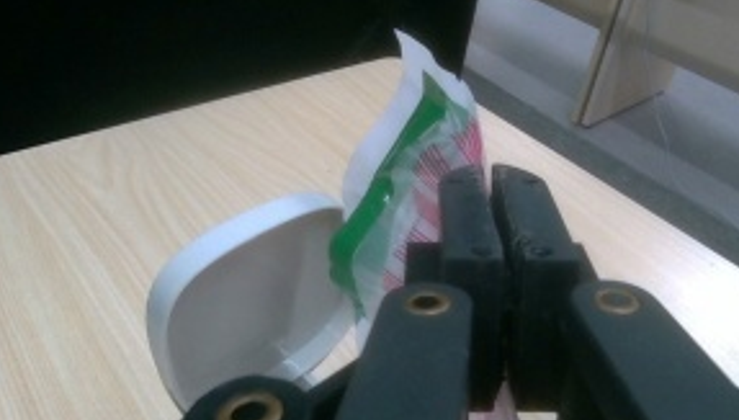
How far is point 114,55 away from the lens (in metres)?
0.918

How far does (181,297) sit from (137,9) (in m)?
0.864

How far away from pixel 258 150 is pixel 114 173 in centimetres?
11.3

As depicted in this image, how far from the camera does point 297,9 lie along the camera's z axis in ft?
3.609

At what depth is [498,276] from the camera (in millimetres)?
79

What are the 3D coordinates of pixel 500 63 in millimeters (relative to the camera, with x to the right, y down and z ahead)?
(532, -594, 2191)

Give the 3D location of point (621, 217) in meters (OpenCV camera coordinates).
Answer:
(0.221, 0.007, 0.470)

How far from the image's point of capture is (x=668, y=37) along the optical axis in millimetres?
1509

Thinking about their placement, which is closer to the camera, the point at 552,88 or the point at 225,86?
the point at 225,86

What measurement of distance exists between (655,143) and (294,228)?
6.391 feet

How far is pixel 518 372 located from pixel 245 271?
114 millimetres

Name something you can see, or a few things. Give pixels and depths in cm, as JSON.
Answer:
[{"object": "white lid", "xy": [238, 310], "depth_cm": 18.8}, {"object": "bag", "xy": [405, 173], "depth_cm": 13.4}]

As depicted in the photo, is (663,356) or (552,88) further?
(552,88)

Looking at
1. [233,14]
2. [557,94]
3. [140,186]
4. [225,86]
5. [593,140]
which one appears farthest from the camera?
[557,94]

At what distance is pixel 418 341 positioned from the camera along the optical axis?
0.209ft

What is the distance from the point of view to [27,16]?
80.2 centimetres

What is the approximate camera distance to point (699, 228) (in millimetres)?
1509

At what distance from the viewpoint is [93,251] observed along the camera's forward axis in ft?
1.326
